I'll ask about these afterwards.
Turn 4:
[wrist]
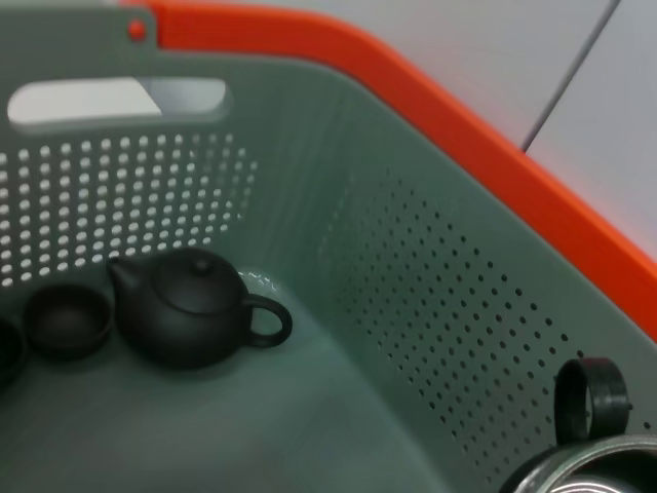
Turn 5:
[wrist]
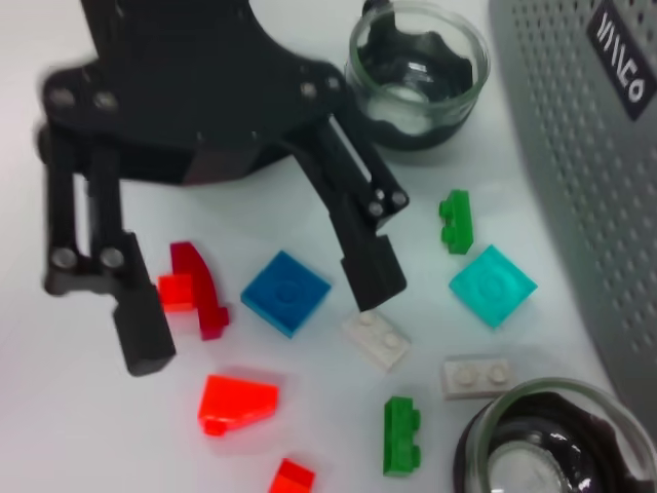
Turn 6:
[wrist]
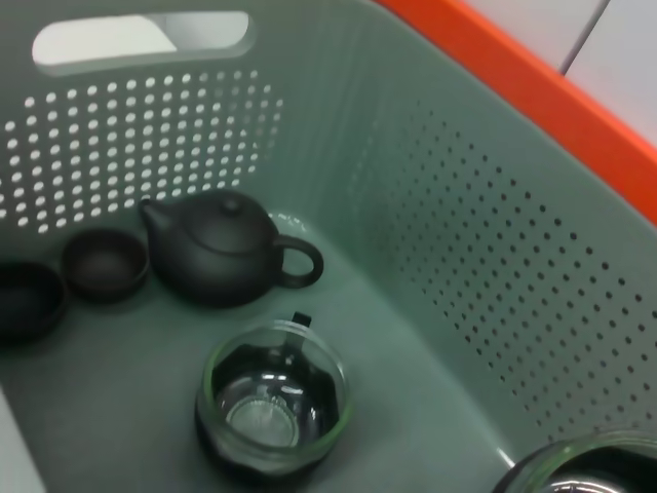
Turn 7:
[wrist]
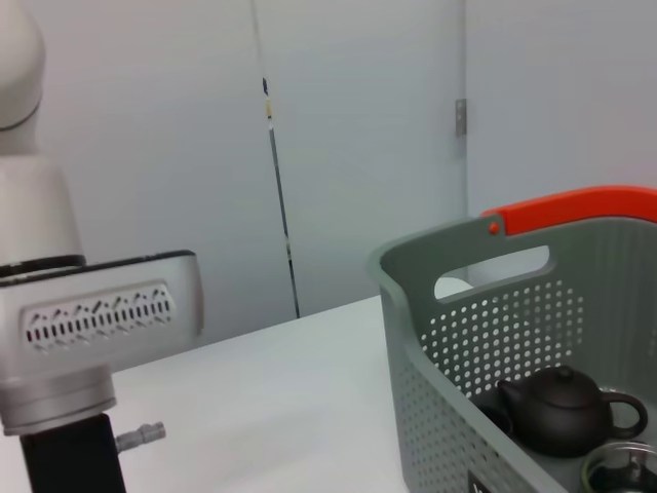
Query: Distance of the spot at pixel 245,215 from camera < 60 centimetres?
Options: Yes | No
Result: No
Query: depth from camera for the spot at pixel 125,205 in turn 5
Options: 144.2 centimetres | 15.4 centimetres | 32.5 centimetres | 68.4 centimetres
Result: 32.5 centimetres
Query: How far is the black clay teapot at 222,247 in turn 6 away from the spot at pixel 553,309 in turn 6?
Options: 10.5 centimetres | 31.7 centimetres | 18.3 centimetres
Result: 18.3 centimetres
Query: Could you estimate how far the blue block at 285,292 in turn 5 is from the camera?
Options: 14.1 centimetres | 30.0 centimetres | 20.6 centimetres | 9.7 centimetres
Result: 30.0 centimetres
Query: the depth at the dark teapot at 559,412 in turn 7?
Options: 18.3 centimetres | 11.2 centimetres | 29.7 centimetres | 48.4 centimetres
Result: 48.4 centimetres
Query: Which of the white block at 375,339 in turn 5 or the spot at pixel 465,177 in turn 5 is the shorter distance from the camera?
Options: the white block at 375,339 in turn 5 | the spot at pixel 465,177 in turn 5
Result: the white block at 375,339 in turn 5
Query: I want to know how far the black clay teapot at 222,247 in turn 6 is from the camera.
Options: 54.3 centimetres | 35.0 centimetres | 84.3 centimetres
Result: 35.0 centimetres
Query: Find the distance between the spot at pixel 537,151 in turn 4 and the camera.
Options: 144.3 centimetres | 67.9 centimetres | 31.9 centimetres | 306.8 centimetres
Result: 31.9 centimetres
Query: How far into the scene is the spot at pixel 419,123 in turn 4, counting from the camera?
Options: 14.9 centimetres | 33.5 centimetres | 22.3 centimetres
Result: 33.5 centimetres
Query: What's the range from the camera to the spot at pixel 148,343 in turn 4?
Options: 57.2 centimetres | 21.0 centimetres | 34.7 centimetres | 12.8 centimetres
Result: 34.7 centimetres
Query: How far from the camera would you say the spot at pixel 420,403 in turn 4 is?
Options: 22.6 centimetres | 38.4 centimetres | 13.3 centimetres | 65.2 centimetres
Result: 38.4 centimetres
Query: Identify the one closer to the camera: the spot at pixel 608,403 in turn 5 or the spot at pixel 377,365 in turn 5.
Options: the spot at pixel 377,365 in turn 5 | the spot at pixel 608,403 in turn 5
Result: the spot at pixel 608,403 in turn 5
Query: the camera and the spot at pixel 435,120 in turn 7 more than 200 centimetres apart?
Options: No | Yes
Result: No
